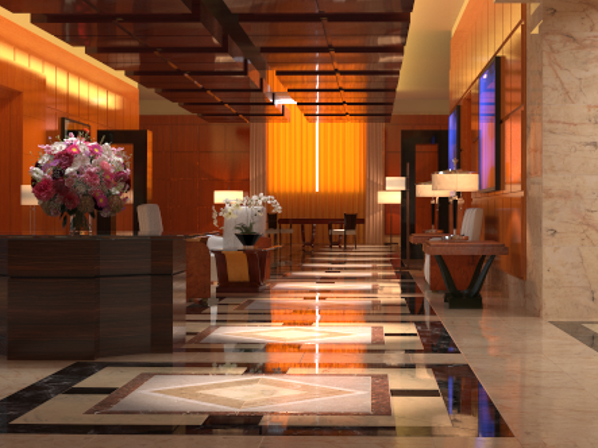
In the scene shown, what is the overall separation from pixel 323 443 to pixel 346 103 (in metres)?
22.3

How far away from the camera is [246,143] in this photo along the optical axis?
34.8 metres

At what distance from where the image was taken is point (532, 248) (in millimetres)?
10577

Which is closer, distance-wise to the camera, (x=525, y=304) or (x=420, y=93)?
(x=525, y=304)

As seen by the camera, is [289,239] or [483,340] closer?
[483,340]

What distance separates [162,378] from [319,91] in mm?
17694

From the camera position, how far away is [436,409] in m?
5.33

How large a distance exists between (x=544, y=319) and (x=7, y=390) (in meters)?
5.25

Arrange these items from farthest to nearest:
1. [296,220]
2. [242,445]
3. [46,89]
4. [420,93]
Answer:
[420,93]
[296,220]
[46,89]
[242,445]

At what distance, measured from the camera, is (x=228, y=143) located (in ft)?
114

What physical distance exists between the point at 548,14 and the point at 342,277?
23.2ft

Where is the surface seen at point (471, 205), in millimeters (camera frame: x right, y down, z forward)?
(2396, -253, 16497)

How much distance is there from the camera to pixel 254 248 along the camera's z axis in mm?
12902

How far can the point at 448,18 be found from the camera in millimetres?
20060

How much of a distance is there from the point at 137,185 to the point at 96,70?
265 centimetres

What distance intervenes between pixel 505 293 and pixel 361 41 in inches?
207

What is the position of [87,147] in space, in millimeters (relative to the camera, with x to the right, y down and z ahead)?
(-1344, -485, 7641)

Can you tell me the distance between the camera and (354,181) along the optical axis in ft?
113

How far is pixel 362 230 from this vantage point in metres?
34.5

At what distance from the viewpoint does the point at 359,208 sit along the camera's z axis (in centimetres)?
3455

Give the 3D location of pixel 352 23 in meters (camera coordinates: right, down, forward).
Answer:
(0.69, -2.54, 15.09)

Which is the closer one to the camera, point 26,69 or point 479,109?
point 479,109

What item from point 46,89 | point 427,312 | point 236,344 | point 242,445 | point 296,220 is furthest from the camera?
point 296,220
